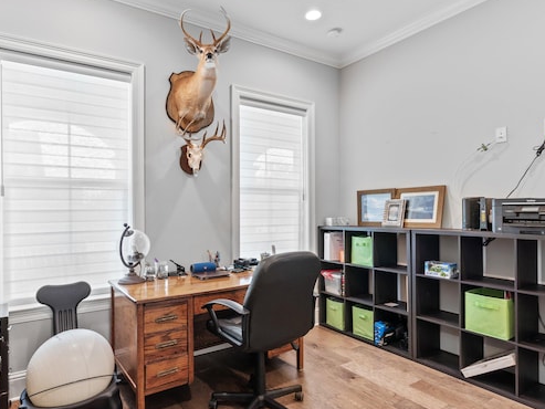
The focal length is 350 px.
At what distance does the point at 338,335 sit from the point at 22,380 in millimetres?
2631

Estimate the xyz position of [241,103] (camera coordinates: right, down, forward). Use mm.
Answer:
(-298, -946, 3294)

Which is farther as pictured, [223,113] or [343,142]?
[343,142]

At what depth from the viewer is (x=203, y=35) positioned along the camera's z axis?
3.06 meters

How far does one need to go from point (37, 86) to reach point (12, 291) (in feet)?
4.56

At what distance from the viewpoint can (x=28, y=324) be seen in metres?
2.24

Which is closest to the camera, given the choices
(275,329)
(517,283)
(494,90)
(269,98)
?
(275,329)

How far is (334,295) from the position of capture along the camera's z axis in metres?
3.56

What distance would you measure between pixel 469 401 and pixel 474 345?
1.72 feet

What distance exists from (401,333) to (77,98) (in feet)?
10.9

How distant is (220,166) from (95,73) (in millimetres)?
1189

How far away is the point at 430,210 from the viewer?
3.11m

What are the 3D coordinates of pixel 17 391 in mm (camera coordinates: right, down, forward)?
(-1696, 1243, 2207)

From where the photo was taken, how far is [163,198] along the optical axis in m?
2.78

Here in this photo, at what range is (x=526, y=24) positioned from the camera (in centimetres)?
264

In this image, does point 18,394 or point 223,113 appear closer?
point 18,394

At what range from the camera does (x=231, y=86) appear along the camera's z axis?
3.18 meters

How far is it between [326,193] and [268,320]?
219 centimetres

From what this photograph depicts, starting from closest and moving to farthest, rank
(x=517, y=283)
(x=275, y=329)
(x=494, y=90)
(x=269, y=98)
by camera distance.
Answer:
(x=275, y=329) → (x=517, y=283) → (x=494, y=90) → (x=269, y=98)

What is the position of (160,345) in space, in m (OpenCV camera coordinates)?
(-0.67, 0.84, 2.05)

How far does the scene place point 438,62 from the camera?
3163 mm

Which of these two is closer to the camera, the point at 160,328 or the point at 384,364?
the point at 160,328

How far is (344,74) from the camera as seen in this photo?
402cm
